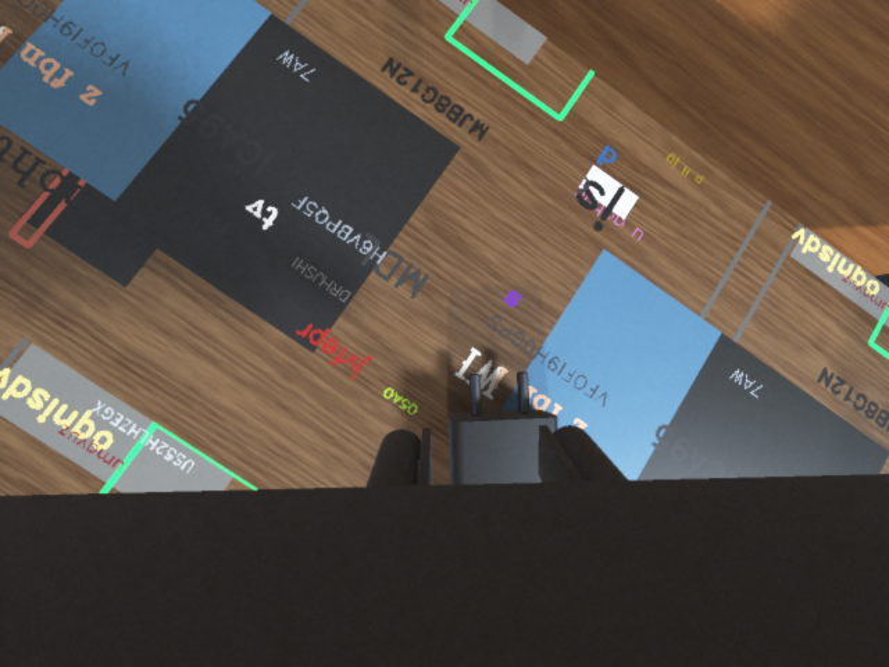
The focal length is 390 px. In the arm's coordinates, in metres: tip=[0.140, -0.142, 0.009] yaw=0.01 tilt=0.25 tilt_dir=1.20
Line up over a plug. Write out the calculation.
Plug: pixel (496, 439)
Spot straight below the gripper: (462, 425)
Offset right in the image: about 0.012 m
Offset up in the image: about -0.006 m
Image right, in the arm's axes = (cos(yaw), sin(yaw)) = (cos(0.01), sin(0.01)) = (1.000, 0.010)
Image up, in the arm's axes = (-sin(yaw), cos(yaw)) = (-0.010, 1.000)
Move = offset right * image right + offset up * image up = 0.012 * (1.000, 0.010) + (-0.006) * (-0.010, 1.000) = (0.012, -0.006) m
Target = tip + move = (0.140, -0.142) + (0.012, -0.006) = (0.152, -0.148) m
Distance to move = sqrt(0.012^2 + (-0.006)^2) = 0.013 m
Lined up already (within 0.02 m)? 0.013 < 0.02, so yes
